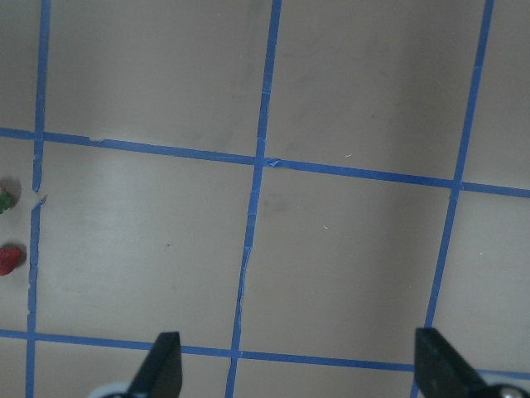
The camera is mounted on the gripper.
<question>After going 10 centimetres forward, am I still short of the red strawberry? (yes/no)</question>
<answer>yes</answer>
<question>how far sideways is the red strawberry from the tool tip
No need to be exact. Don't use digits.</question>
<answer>left thirty centimetres</answer>
